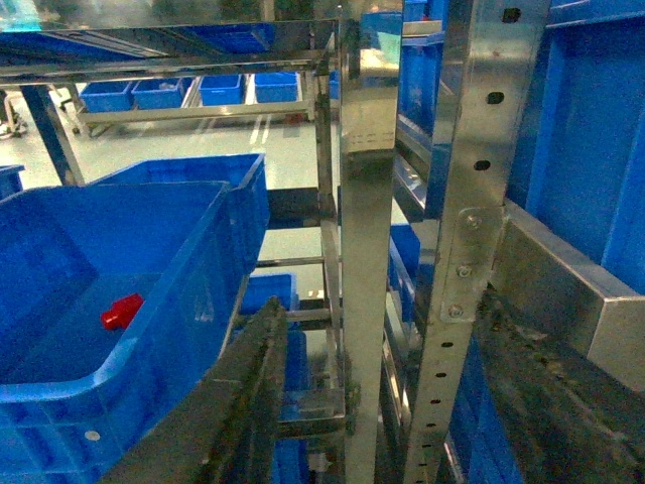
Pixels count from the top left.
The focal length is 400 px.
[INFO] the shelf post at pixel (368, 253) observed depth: 32 cm
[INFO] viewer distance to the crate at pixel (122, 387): 28 cm
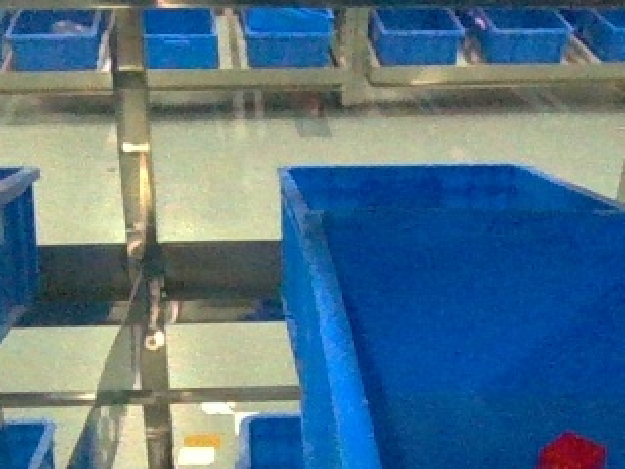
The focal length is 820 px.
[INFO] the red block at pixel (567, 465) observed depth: 55 cm
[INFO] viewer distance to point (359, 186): 107 cm
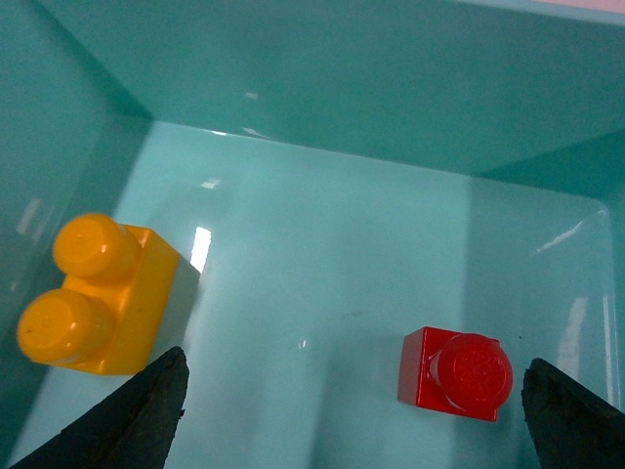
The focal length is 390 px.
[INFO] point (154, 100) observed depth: 21 cm
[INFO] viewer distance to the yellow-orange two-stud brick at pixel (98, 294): 15 cm
